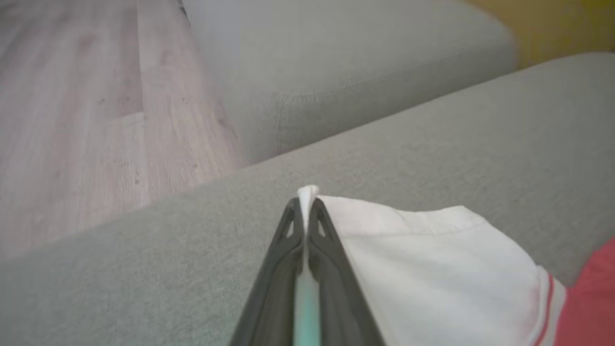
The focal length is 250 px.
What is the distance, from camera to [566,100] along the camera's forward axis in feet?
0.90

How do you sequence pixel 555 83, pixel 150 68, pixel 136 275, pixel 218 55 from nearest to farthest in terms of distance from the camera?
pixel 136 275, pixel 555 83, pixel 218 55, pixel 150 68

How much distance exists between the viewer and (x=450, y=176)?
19.6 centimetres

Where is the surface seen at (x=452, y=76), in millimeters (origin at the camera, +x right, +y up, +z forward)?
(246, 164, 419)

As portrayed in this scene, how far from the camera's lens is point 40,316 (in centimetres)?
13.7

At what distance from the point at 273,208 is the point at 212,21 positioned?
0.53 meters

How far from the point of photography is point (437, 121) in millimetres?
258

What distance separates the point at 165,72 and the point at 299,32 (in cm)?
85.4

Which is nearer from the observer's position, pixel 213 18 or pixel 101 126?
pixel 213 18

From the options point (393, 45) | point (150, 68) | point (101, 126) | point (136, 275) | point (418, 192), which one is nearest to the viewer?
point (136, 275)

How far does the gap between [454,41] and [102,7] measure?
2.09 m

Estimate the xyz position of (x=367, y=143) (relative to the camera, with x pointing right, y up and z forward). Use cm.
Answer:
(5.8, 2.8, 24.1)

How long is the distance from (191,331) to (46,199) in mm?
803

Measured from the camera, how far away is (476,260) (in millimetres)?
133

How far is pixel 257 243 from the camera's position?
0.17 m

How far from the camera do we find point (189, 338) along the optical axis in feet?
0.41

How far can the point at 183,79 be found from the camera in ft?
3.20

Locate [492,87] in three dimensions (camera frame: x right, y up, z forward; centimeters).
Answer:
(23.4, 10.8, 31.0)

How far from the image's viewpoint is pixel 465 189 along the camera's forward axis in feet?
0.61

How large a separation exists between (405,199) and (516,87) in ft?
0.85

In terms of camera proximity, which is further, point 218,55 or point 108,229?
point 218,55

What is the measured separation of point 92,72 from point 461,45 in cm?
134.7

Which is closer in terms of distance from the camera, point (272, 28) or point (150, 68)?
point (272, 28)
